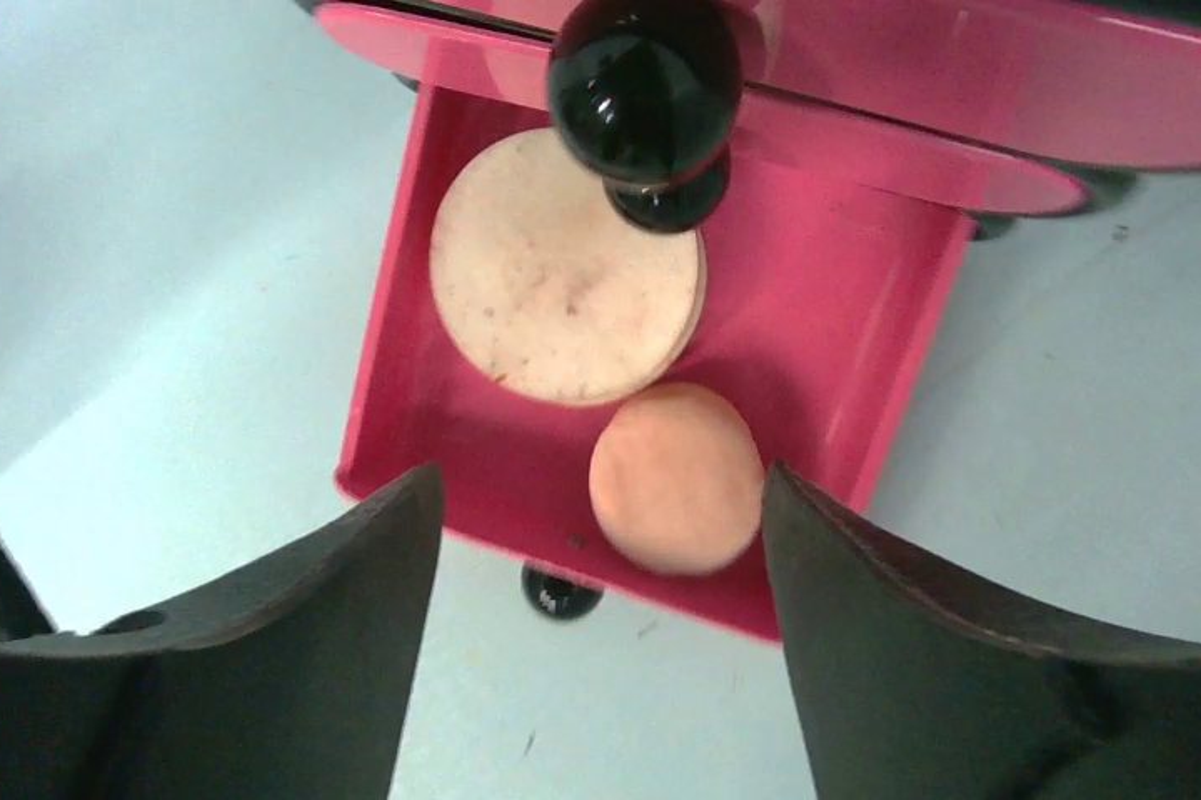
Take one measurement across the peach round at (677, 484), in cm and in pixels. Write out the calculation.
True size ≈ 6.3 cm
Edge pixels: (677, 384), (677, 575)
Apparent size = 575 − 384 = 191 px
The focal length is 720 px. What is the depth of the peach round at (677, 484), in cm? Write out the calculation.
Depth = focal length × true size ÷ apparent size = 720 × 6.3 ÷ 191 = 23.7 cm
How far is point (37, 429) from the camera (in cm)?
30.9
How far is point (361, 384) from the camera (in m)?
0.24
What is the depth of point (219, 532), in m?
0.30
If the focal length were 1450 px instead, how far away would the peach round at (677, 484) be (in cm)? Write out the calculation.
Depth = focal length × true size ÷ apparent size = 1450 × 6.3 ÷ 191 = 47.8 cm
